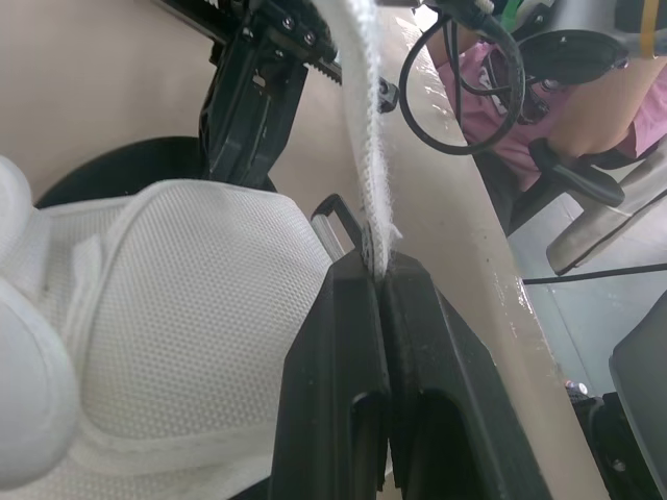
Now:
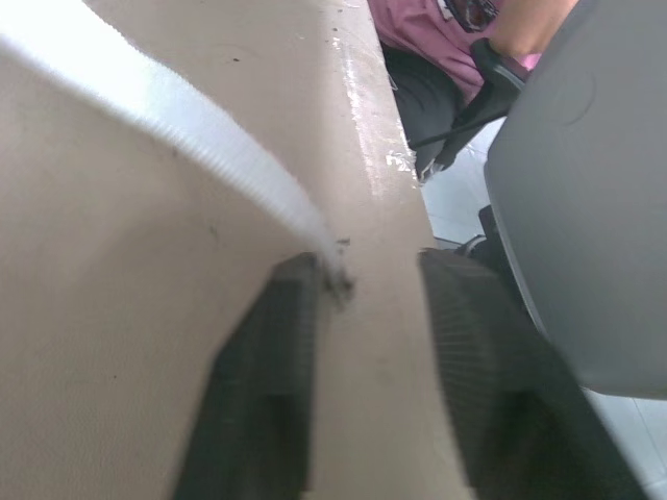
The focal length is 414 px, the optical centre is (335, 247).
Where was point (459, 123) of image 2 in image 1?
[517, 209]
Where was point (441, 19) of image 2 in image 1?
[496, 114]
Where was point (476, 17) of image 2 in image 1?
[530, 112]
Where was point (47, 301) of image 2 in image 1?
out of view
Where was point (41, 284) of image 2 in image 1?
out of view
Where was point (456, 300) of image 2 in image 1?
on the gripper
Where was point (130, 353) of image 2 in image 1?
out of view
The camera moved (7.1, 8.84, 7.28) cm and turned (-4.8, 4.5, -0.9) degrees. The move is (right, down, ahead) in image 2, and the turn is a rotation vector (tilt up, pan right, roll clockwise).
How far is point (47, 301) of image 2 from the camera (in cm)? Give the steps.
In image 1: out of view, so can't triangulate
Estimated depth ≈ 8.7 cm
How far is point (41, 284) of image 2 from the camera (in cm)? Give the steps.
In image 1: out of view, so can't triangulate
Estimated depth ≈ 8.7 cm
